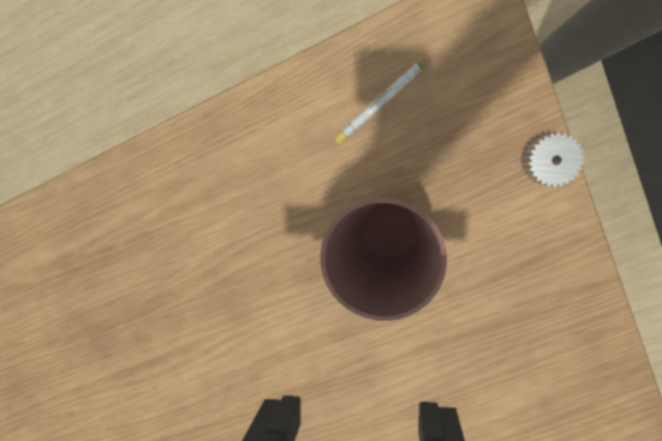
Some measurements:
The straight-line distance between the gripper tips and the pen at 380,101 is 9.8 inches.
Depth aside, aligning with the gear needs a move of 5.5 inches to the right and 3.8 inches up.
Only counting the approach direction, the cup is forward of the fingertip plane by 8.0 inches.
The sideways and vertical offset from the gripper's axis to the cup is 0.2 inches to the right and 0.5 inches up.
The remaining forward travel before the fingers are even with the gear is 7.2 inches.
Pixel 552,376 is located 11.0 inches from the end effector's fingertips.
